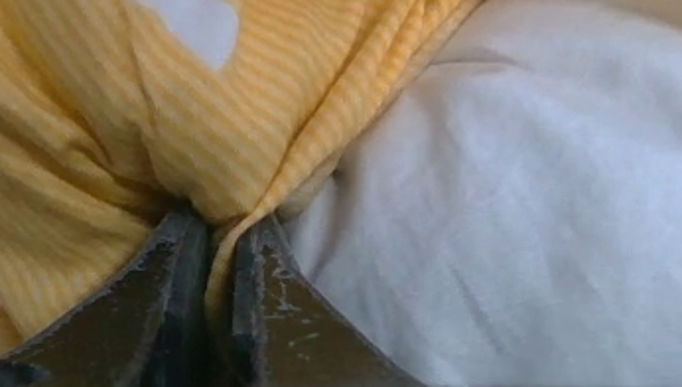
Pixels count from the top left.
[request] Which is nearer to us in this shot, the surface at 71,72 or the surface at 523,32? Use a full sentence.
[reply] Measured from the camera, the closer of the surface at 71,72 and the surface at 523,32 is the surface at 71,72.
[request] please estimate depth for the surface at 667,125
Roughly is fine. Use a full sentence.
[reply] The depth at the surface at 667,125 is 12cm.
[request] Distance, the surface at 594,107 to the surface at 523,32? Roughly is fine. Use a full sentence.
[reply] The surface at 594,107 and the surface at 523,32 sit about 2cm from each other.
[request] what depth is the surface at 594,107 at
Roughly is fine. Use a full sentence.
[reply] The picture puts the surface at 594,107 at a depth of 13cm.
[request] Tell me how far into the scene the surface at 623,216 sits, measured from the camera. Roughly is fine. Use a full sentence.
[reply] The surface at 623,216 sits 12cm from the camera.
